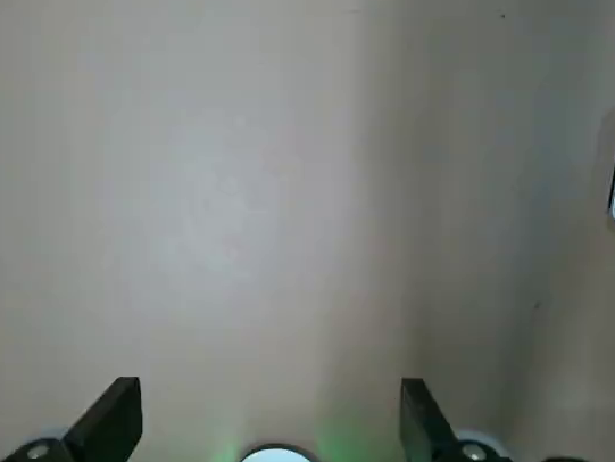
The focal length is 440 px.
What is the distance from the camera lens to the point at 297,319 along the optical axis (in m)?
0.65

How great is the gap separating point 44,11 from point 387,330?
2.042ft

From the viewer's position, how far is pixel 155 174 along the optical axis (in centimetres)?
59.5

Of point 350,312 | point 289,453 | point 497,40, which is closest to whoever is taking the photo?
point 497,40

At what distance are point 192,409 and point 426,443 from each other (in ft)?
2.18

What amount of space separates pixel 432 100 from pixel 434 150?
0.209 ft

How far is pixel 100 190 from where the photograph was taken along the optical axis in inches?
23.65

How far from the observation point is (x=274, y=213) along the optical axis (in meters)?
0.61

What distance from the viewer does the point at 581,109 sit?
1.889ft

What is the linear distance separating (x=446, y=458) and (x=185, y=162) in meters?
0.55

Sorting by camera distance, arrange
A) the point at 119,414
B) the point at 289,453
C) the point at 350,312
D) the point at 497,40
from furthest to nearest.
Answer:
the point at 289,453 → the point at 350,312 → the point at 497,40 → the point at 119,414

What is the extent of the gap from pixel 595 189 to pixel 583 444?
1.374ft

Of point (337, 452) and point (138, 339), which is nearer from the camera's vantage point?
point (138, 339)

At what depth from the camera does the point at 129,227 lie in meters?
0.61

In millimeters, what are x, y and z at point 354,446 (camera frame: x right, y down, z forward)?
(76, 352, 710)

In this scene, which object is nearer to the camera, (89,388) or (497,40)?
(497,40)

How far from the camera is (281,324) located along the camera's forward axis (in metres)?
0.65

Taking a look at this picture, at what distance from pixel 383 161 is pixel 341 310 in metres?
0.22

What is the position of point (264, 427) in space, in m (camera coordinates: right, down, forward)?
(-0.070, 0.317, 0.701)

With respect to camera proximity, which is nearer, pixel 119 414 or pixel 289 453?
pixel 119 414

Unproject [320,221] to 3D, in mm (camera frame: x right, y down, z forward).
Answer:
(17, -13, 613)

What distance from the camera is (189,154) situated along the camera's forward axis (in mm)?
589

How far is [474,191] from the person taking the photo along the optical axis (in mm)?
603
